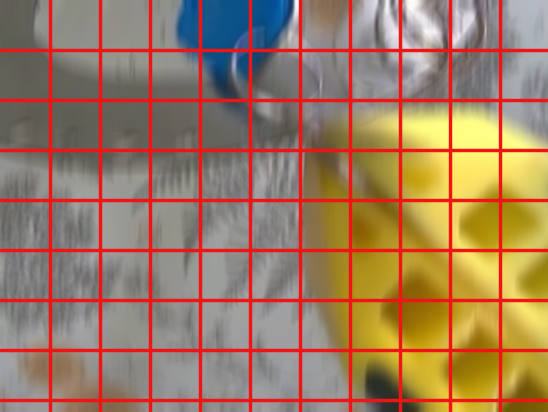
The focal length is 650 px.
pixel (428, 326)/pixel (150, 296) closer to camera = pixel (428, 326)
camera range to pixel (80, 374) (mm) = 338
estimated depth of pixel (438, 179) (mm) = 100
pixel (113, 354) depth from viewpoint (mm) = 334
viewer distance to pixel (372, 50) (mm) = 128
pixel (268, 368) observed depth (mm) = 359
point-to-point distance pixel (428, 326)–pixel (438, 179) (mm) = 24
